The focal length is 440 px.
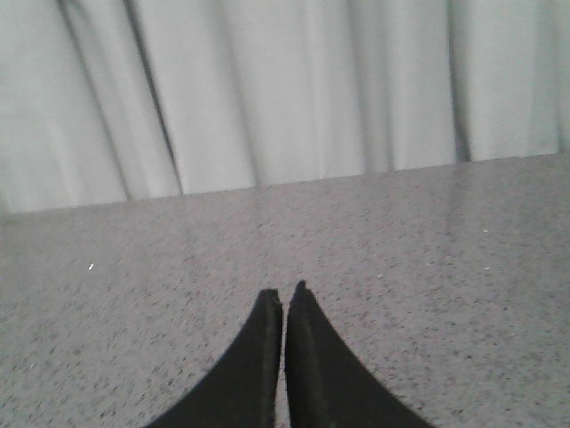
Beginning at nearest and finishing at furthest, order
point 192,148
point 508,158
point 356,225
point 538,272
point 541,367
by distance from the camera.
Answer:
1. point 541,367
2. point 538,272
3. point 356,225
4. point 192,148
5. point 508,158

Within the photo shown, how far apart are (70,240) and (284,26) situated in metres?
0.365

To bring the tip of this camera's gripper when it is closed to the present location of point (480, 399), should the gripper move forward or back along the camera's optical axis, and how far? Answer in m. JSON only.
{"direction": "forward", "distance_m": 0.154}

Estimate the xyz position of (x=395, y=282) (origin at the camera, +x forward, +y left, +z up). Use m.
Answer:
(0.387, -0.097, -0.075)

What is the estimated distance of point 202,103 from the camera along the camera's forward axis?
0.566 meters

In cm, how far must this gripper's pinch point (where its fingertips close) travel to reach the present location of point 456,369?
22.4

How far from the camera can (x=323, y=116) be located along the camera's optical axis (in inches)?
22.93

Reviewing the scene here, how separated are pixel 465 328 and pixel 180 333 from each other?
0.217 m

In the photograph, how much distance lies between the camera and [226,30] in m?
0.554

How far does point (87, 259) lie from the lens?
1.541 feet

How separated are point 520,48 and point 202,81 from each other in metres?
0.415

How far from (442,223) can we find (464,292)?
0.126m

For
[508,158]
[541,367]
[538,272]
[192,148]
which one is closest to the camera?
[541,367]

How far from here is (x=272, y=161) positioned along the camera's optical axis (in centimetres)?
63.1

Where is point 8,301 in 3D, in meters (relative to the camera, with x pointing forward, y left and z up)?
(0.408, 0.255, -0.097)

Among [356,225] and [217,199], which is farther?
[217,199]

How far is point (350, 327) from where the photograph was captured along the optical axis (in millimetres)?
337

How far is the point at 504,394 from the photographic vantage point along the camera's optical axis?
10.71 inches

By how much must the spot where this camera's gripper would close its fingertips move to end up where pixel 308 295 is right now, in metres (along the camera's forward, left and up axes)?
(-0.007, -0.006, 0.008)

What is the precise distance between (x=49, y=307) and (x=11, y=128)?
0.281m

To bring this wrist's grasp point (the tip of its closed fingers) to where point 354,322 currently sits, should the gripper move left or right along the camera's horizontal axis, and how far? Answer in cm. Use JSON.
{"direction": "right", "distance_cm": 5.4}

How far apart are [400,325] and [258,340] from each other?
27.4 cm

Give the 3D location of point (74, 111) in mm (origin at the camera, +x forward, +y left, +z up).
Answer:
(555, 265, 107)

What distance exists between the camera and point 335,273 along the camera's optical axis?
0.406 m

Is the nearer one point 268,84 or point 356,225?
point 356,225

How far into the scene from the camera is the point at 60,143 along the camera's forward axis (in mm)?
570

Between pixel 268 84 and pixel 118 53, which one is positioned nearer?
pixel 118 53
